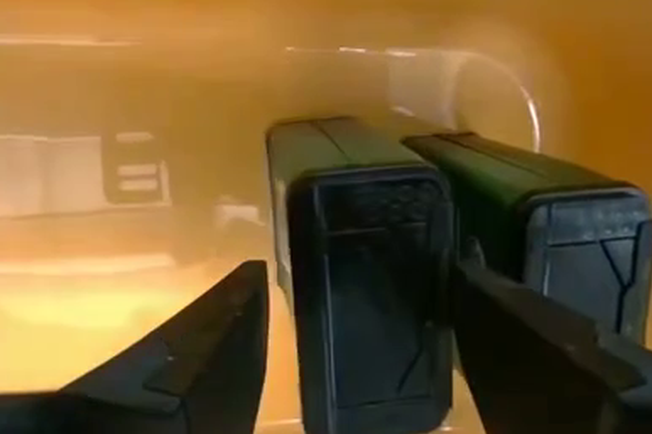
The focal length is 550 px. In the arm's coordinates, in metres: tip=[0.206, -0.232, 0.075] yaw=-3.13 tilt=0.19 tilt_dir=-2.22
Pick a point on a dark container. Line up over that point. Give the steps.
Dark container: pixel (365, 298)
Spot straight below the gripper: (368, 282)
Error right in the image ≈ -0.001 m
Error up in the image ≈ -0.001 m
Image right, in the arm's axes = (cos(yaw), sin(yaw)) = (cos(-3.13), sin(-3.13)) = (-1.000, -0.012)
Image up, in the arm's axes = (-sin(yaw), cos(yaw)) = (0.012, -1.000)
Move = error right × image right + error up × image up = -0.001 × (-1.000, -0.012) + (-0.001) × (0.012, -1.000) = (0.001, 0.001) m
New position = tip + move = (0.206, -0.232) + (0.001, 0.001) = (0.207, -0.231) m
Length of the move = √(0.001² + 0.001²) = 0.001 m
Already lined up (within 0.02 m)? 0.001 < 0.02, so yes
